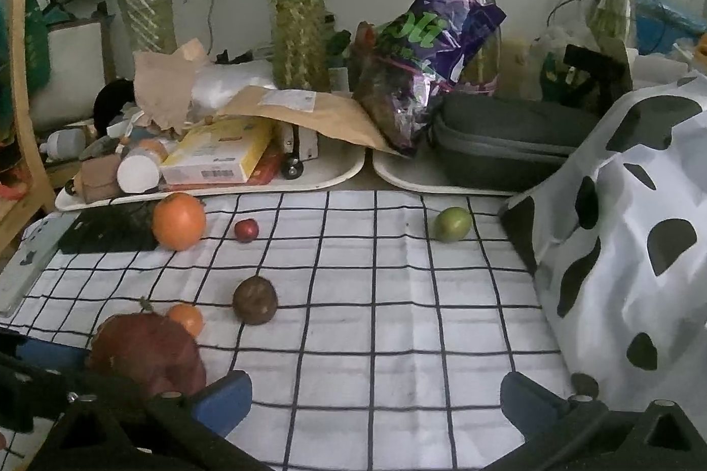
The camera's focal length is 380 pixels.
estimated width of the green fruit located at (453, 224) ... 3 centimetres.
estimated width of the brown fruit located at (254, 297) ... 3 centimetres.
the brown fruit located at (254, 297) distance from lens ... 25 centimetres.
